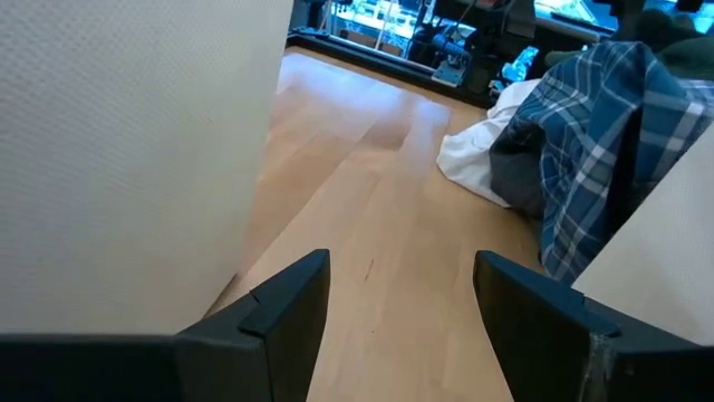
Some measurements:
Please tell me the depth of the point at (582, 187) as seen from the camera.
around 22 cm
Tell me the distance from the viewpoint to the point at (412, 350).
around 22 cm
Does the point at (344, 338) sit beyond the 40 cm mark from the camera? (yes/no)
no
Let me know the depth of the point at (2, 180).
around 7 cm
